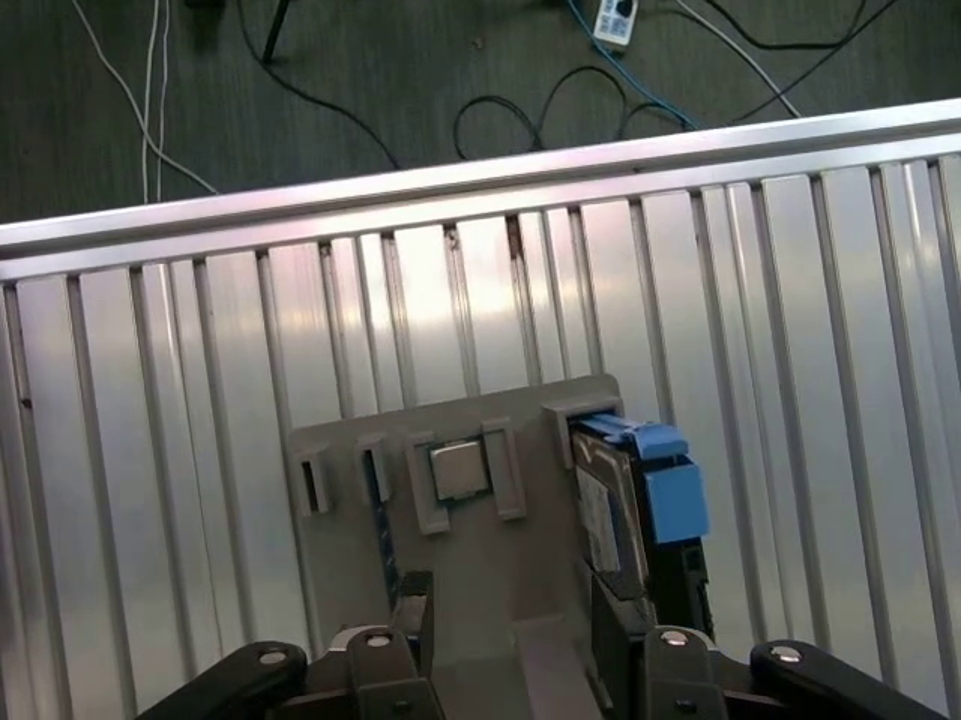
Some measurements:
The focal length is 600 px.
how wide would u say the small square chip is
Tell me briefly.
Just about 0.031 m.
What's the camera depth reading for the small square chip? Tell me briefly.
Depth: 0.357 m.
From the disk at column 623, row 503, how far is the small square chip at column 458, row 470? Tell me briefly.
Around 0.140 m, point to point.
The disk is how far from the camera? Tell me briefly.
0.235 m.
